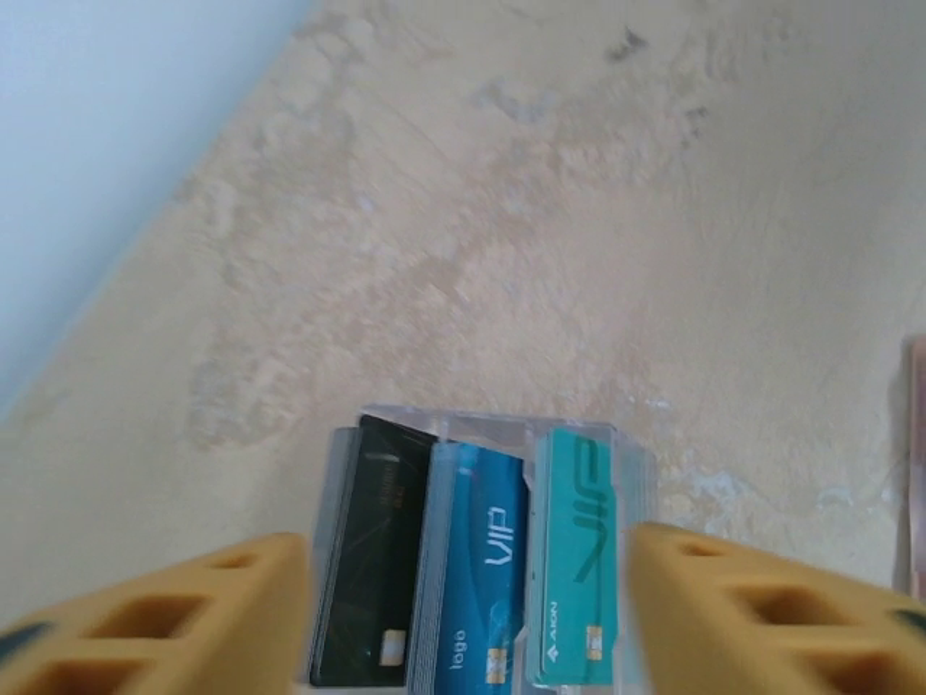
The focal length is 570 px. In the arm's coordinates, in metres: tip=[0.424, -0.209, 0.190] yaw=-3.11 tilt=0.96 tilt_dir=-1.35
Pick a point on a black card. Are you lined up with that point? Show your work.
Black card: at (368, 597)
Where the gripper would land, going straight down: (547, 595)
Offset right in the image ≈ -0.060 m
Offset up in the image ≈ -0.001 m
Image right, in the arm's axes = (cos(yaw), sin(yaw)) = (cos(-3.11), sin(-3.11)) = (-1.000, -0.032)
Image up, in the arm's axes = (-sin(yaw), cos(yaw)) = (0.032, -1.000)
Move = offset right × image right + offset up × image up = -0.060 × (-1.000, -0.032) + (-0.001) × (0.032, -1.000) = (0.060, 0.003) m
Target = tip + move = (0.424, -0.209) + (0.060, 0.003) = (0.484, -0.206) m
Distance to move = √(0.060² + 0.003²) = 0.060 m
Lined up (within 0.02 m)? 0.060 ≥ 0.02, so no
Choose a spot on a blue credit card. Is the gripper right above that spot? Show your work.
Blue credit card: at (486, 553)
Where the gripper would land, going straight down: (547, 595)
Offset right in the image ≈ -0.021 m
Offset up in the image ≈ 0.014 m
Image right, in the arm's axes = (cos(yaw), sin(yaw)) = (cos(-3.11), sin(-3.11)) = (-1.000, -0.032)
Image up, in the arm's axes = (-sin(yaw), cos(yaw)) = (0.032, -1.000)
Move = offset right × image right + offset up × image up = -0.021 × (-1.000, -0.032) + 0.014 × (0.032, -1.000) = (0.021, -0.013) m
Target = tip + move = (0.424, -0.209) + (0.021, -0.013) = (0.445, -0.222) m
Distance to move = √(0.021² + (-0.013)²) = 0.025 m
Lined up (within 0.02 m)? 0.025 ≥ 0.02, so no
